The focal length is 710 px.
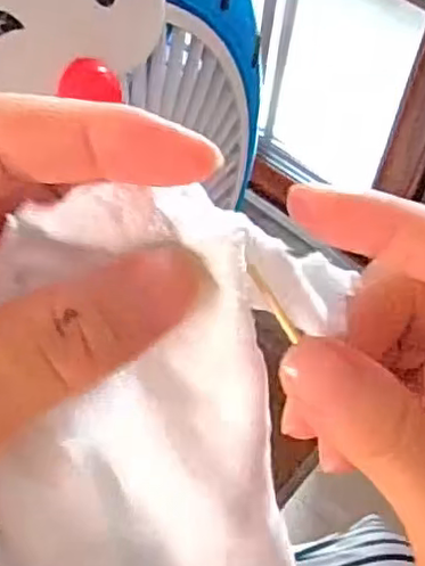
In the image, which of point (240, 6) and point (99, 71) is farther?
point (240, 6)

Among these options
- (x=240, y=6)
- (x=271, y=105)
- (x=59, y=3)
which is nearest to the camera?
(x=59, y=3)

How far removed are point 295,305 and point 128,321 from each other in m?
0.043

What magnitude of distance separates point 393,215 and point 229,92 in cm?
17.0

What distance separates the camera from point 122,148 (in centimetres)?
14.8

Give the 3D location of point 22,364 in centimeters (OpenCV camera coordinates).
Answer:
(-3.5, 1.5, 13.5)

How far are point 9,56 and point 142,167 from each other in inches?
3.41

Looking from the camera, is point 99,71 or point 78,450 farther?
point 99,71

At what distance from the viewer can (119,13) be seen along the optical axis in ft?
0.762

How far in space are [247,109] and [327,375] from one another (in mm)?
198

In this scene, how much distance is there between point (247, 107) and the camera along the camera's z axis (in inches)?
12.87

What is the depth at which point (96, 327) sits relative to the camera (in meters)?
0.140

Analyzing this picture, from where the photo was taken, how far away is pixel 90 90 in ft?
0.745

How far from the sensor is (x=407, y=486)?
0.150 m

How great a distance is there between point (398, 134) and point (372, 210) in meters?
1.060

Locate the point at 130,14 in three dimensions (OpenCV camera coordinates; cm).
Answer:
(-2.7, -8.8, 23.5)

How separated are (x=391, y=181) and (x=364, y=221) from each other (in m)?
1.082

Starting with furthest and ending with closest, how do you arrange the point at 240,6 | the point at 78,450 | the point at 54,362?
the point at 240,6
the point at 78,450
the point at 54,362

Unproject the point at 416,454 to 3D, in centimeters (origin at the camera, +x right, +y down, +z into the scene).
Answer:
(4.4, 3.7, 14.9)

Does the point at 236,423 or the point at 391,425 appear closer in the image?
the point at 391,425

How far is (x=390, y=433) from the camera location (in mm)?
151

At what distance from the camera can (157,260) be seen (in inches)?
5.85

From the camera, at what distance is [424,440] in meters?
0.149
